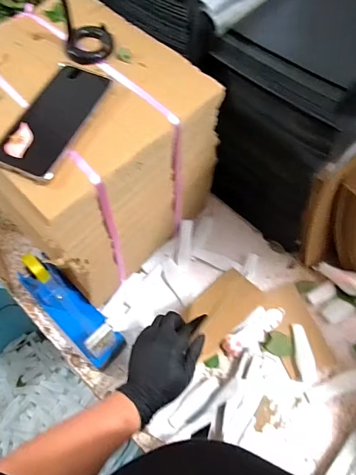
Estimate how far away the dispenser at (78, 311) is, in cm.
56.8
